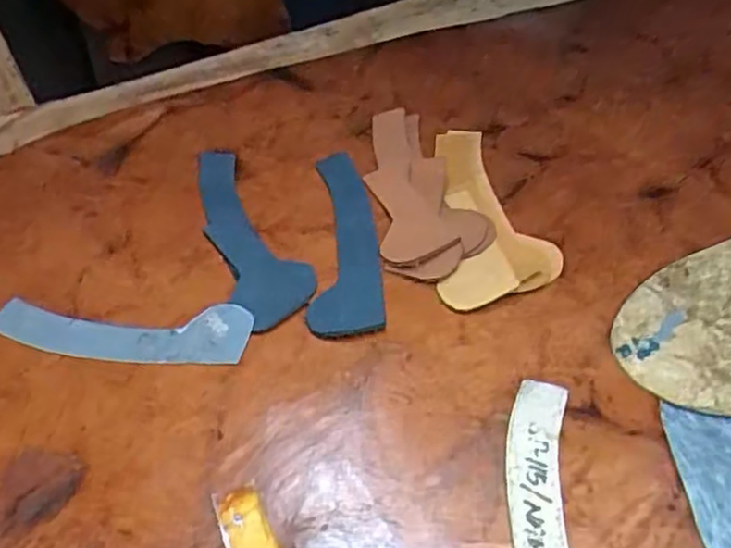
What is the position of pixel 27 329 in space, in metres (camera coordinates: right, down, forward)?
(-0.257, 0.042, 0.507)

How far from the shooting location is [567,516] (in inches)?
15.43

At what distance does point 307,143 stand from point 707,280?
14.48 inches

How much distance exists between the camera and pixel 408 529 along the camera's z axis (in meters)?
0.392

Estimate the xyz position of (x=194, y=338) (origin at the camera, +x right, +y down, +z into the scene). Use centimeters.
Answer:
(-12.6, 4.7, 49.2)

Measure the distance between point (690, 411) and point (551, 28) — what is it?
0.501 meters

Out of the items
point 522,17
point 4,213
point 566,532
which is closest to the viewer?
point 566,532

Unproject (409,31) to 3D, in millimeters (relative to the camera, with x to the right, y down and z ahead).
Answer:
(54, -296, 812)

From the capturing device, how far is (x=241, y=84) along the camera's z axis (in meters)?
0.724

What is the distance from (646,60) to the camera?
2.280 ft

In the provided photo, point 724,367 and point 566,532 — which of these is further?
point 724,367

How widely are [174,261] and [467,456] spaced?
0.288 m

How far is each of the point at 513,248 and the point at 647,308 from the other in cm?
10.7

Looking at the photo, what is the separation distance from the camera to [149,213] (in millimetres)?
585

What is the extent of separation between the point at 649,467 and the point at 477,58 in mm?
498

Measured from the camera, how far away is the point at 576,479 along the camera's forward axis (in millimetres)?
406

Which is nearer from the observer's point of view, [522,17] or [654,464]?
[654,464]

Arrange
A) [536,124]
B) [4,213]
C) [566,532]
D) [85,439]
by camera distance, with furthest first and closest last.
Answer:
[536,124], [4,213], [85,439], [566,532]

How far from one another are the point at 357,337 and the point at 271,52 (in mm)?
419

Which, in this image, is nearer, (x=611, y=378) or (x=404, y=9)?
(x=611, y=378)

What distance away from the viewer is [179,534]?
1.297 ft

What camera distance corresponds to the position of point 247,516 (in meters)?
0.398

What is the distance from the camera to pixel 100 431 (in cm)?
44.3
